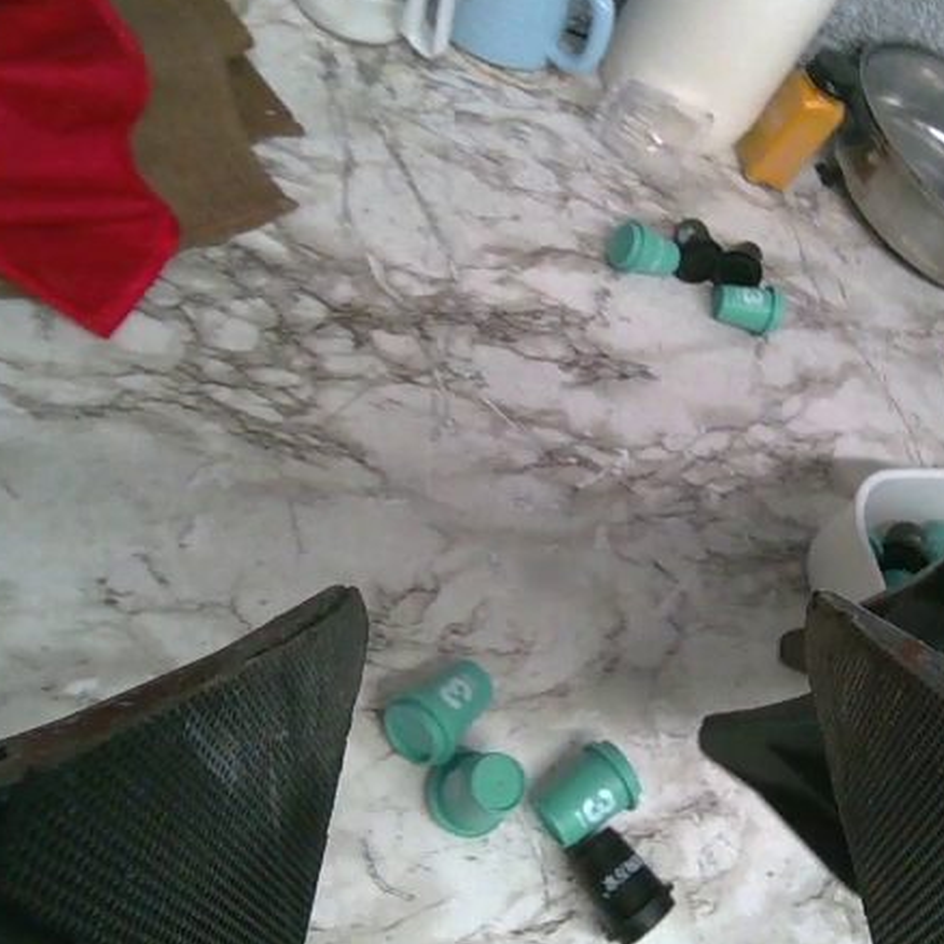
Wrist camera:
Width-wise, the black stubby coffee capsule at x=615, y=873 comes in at three centimetres.
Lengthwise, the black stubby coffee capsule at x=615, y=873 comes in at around four centimetres.
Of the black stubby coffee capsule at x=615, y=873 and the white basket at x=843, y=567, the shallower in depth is the black stubby coffee capsule.
